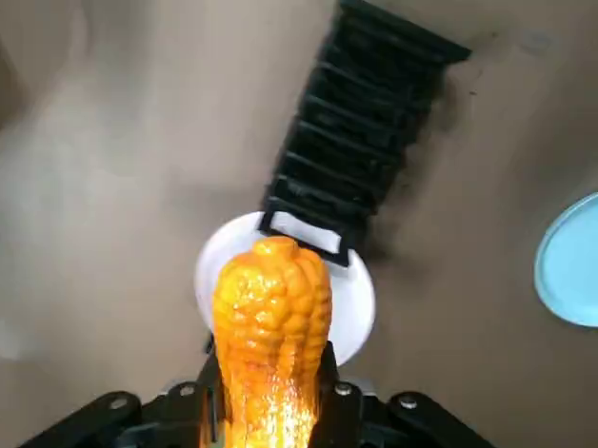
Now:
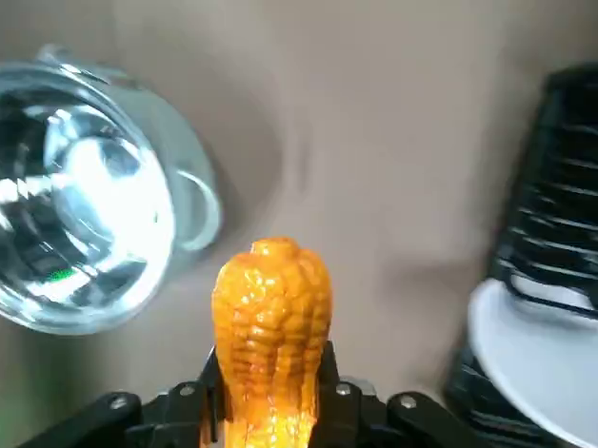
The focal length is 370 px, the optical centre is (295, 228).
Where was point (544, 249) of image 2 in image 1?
[303, 189]
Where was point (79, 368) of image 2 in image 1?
out of view
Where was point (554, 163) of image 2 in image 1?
[318, 101]
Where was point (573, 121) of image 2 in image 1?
[341, 60]
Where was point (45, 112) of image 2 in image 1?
out of view
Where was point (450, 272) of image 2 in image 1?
[233, 200]
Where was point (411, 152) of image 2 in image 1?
[198, 67]
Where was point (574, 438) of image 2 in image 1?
hidden
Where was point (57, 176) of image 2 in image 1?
out of view
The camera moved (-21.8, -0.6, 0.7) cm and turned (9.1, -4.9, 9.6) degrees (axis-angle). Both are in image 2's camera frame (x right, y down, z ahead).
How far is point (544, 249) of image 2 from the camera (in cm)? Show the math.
Match in image 1: (303, 189)
Lens distortion: small
With the camera's turn undone = (303, 189) rotated by (-9.1, 4.9, -9.6) degrees = (333, 244)
Shift in x = 333 − 544 = -211 px
Pixels from centre = 333 − 295 = 38 px
Depth = (focal length × move right − pixels from centre × move ahead) ÷ shift = (370 × (-21.8) − 38 × 0.7) ÷ (-211) = (-8066 − 26.6) ÷ (-211) = -8092.6 ÷ (-211) = 38.4 cm
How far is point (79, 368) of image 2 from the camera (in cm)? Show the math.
Match in image 1: out of view, so can't triangulate
Depth by eye ≈ 52.4 cm
